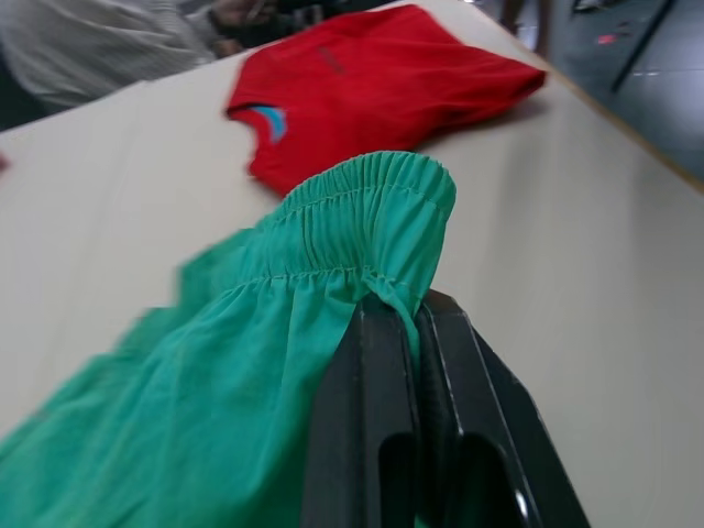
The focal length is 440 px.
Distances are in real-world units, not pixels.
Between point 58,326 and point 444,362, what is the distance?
0.330m

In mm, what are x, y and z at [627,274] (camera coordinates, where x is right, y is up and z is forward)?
(138, -6, 215)

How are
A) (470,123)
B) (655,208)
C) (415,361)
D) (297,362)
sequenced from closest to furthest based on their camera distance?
(415,361) → (297,362) → (655,208) → (470,123)

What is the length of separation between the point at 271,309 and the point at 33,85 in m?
0.984

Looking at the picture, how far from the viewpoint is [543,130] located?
319 mm

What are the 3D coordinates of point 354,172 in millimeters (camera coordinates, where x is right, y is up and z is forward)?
(1, 23, 111)

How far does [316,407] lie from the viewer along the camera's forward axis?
6.3 cm

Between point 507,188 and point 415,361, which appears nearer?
point 415,361

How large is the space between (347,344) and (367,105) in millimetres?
325

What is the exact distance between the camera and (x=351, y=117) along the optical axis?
0.358 metres

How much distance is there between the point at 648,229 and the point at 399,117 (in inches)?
7.49

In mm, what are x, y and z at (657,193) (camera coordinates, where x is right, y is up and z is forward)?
(178, 41, 250)

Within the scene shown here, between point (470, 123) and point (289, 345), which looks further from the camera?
point (470, 123)

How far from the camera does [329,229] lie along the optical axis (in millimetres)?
113

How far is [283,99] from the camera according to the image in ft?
1.465

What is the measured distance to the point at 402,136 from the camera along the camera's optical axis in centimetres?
33.0

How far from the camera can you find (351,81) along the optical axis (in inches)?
16.66

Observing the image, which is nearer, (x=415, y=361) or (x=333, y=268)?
(x=415, y=361)

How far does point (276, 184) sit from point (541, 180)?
0.629ft

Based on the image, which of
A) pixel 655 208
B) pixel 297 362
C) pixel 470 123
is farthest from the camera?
pixel 470 123

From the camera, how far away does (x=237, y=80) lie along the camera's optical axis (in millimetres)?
532

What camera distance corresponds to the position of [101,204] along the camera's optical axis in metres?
0.427

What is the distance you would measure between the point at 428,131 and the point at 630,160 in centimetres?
13.9
